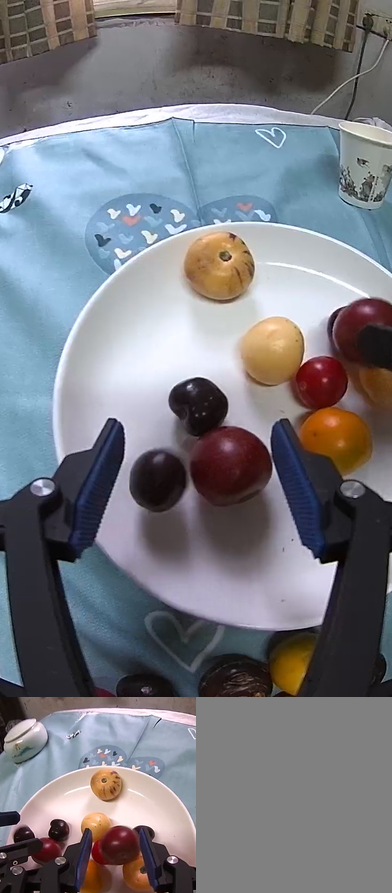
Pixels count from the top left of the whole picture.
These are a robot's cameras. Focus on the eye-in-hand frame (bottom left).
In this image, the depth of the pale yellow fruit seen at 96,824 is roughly 17 cm.
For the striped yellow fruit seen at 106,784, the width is 5 cm.
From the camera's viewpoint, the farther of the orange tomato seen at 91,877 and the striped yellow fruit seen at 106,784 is the striped yellow fruit.
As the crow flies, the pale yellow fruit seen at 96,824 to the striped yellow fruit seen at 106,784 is 6 cm.
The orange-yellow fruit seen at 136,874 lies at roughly 13 cm from the camera.
